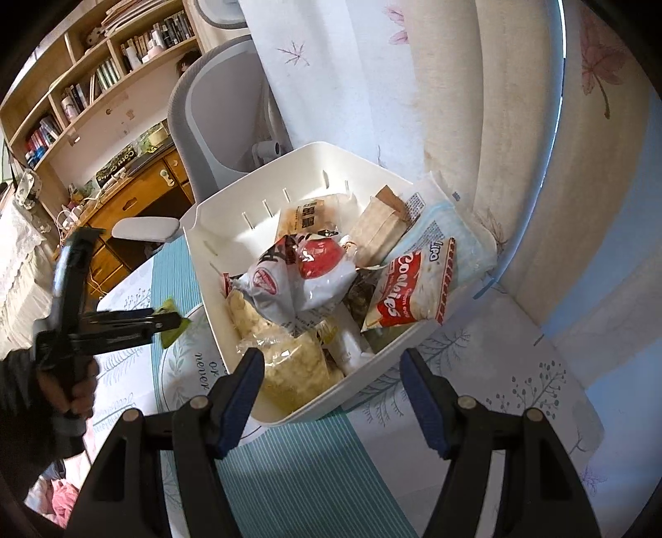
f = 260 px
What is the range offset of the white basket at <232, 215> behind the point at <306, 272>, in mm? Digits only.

206

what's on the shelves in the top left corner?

mostly books

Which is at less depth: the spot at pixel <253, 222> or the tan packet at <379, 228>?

tan packet at <379, 228>

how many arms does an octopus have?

An octopus has eight arms.

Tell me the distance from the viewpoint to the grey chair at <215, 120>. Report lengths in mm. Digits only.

385

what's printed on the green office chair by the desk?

The office chair is grey, not green, and no print is visible on it.

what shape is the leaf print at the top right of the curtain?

It's a pointed, maple-like leaf with several lobes and a thin stem.

